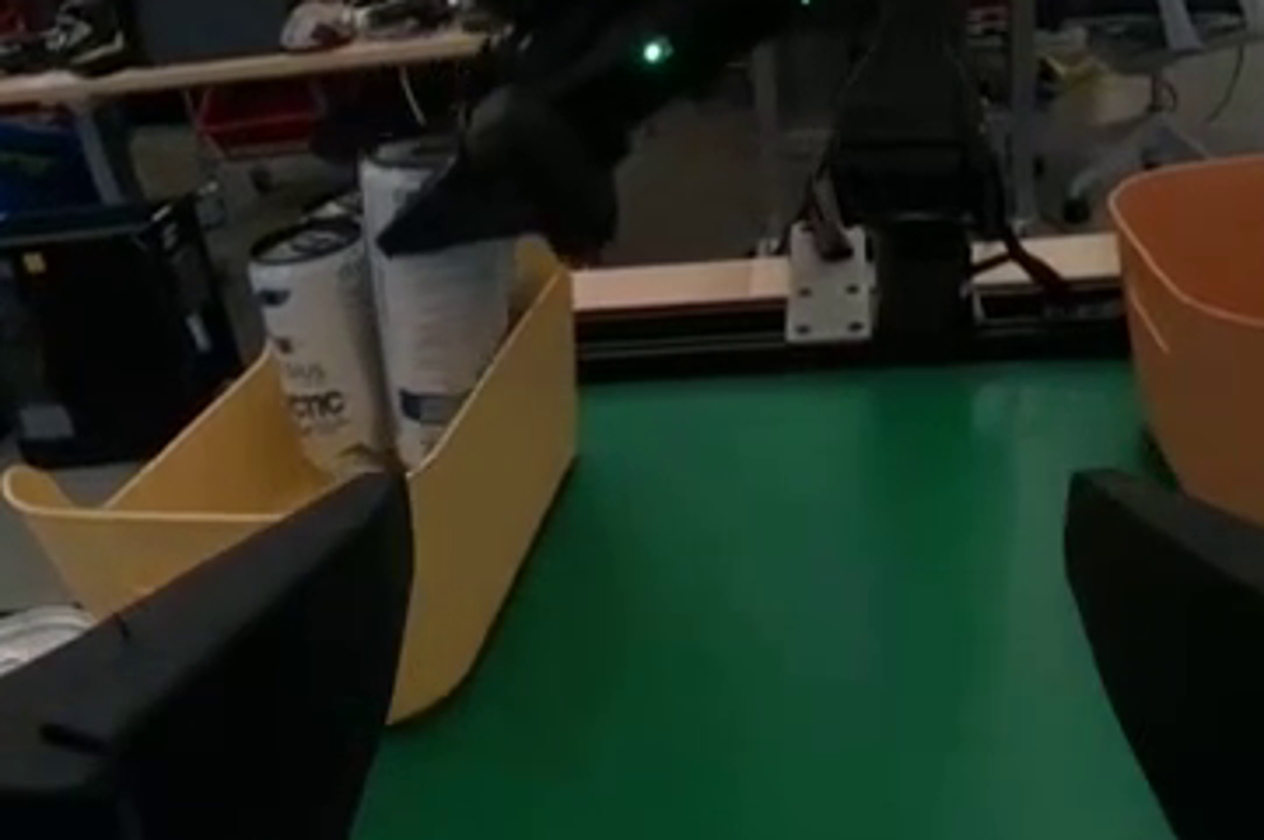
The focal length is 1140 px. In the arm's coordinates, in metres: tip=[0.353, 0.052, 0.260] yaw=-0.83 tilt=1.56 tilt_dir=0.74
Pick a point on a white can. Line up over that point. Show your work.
White can: at (309, 260)
Where the gripper would land: below the image
Offset right in the image ≈ -0.164 m
Offset up in the image ≈ 0.398 m
Image right, in the arm's axes = (cos(yaw), sin(yaw)) = (cos(-0.83), sin(-0.83)) = (0.675, -0.738)
Image up, in the arm's axes = (-sin(yaw), cos(yaw)) = (0.738, 0.675)
Move = offset right × image right + offset up × image up = -0.164 × (0.675, -0.738) + 0.398 × (0.738, 0.675) = (0.183, 0.390) m
Target = tip + move = (0.353, 0.052) + (0.183, 0.390) = (0.536, 0.442) m
Length of the move = √(0.183² + 0.390²) = 0.431 m
Lined up before the move (within 0.02 m)? 0.431 ≥ 0.02, so no
